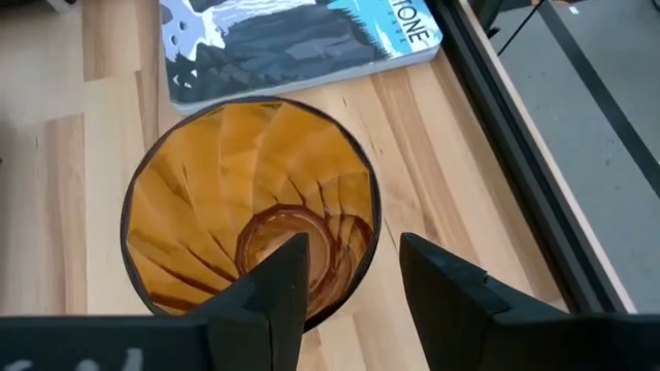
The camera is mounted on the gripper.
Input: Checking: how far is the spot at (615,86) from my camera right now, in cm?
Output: 116.1 centimeters
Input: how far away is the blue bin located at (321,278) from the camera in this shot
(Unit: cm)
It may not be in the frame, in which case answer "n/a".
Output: n/a
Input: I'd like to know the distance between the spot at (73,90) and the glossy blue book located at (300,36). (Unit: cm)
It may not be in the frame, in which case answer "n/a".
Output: 18.8 centimeters
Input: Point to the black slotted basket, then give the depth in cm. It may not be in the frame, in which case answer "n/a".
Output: n/a
